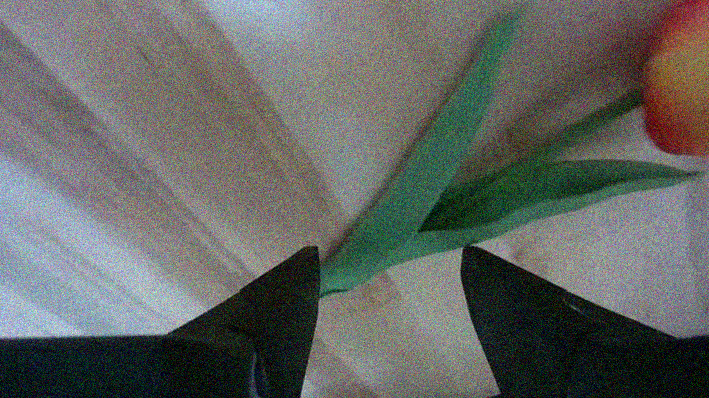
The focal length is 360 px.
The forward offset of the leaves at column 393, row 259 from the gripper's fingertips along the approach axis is 1.2 cm.
